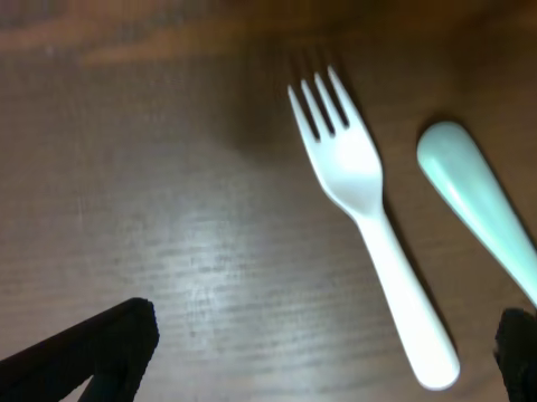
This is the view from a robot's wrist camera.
After a horizontal mirror of the image, is the mint handle near (495, 233) found to the left or right of the white fork near (363, 212)?
Answer:
left
In a horizontally mirrored copy of this shot, the white fork near (363, 212) sits on which side of the mint handle near (495, 233), right or left?
Answer:
right
